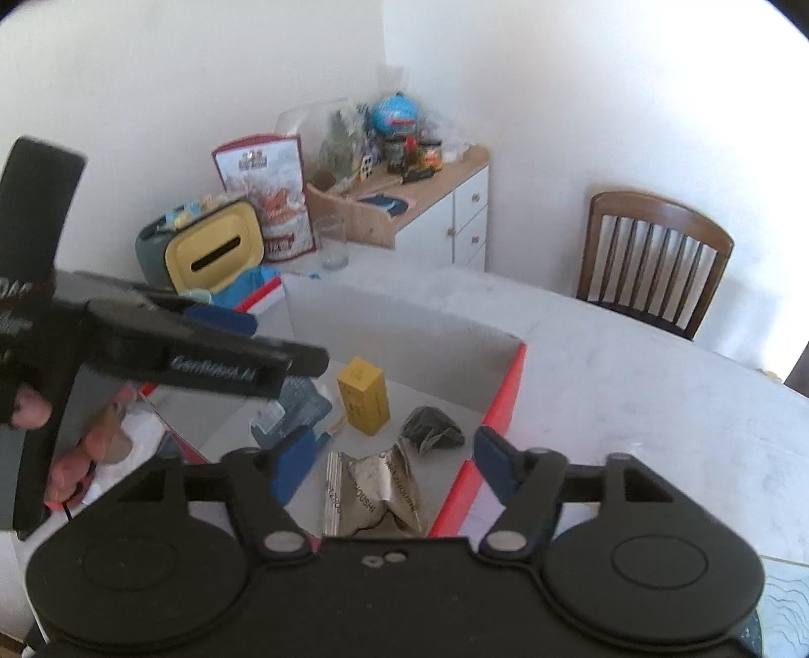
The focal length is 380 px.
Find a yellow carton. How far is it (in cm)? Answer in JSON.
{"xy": [360, 382], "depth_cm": 32.6}
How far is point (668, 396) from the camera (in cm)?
36.2
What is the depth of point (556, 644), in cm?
3.4
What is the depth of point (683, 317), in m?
0.904
